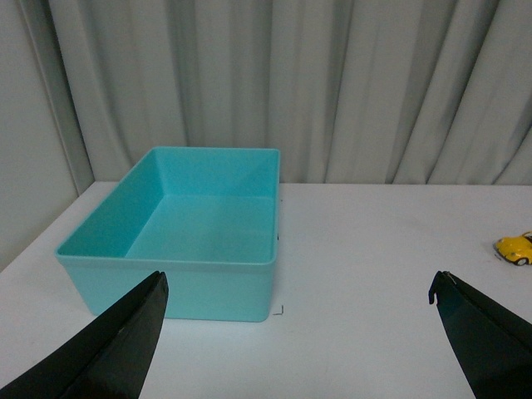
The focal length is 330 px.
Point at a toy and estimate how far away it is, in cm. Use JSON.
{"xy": [515, 247], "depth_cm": 49.5}
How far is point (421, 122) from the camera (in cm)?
61.1
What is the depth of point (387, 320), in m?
0.404
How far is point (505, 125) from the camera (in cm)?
60.4
